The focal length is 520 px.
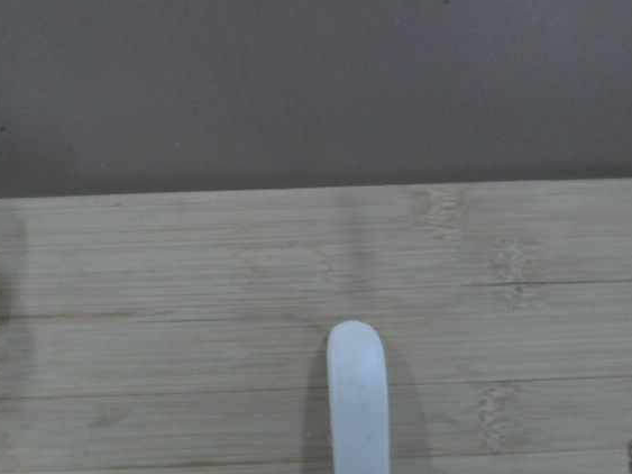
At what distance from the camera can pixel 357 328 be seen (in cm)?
15.4

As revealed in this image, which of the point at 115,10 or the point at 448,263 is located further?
the point at 115,10

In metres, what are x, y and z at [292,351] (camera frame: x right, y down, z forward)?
(-0.007, 0.036, 0.165)

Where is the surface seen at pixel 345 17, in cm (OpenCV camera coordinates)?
(1.1, -8.0, 19.0)

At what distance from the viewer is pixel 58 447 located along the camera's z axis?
16.2 cm

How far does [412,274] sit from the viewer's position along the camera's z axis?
16.7cm

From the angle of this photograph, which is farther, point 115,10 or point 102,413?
point 115,10

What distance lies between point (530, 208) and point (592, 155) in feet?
0.13

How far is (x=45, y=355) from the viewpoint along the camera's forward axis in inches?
6.49

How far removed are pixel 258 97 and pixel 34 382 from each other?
119 mm

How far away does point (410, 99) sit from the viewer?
188 mm

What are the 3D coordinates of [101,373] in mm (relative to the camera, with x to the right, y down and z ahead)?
(-67, 43, 164)

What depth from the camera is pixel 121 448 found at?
16.2 cm

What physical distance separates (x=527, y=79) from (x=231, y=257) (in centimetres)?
12.3

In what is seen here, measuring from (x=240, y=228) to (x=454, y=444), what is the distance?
0.315 ft

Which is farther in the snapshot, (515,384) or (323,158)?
(323,158)

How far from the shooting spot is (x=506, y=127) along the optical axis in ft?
0.61

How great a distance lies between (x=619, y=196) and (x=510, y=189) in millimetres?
36

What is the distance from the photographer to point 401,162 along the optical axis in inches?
7.31

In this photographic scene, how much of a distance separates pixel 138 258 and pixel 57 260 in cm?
2.6

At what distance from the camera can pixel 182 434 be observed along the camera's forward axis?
6.41 inches
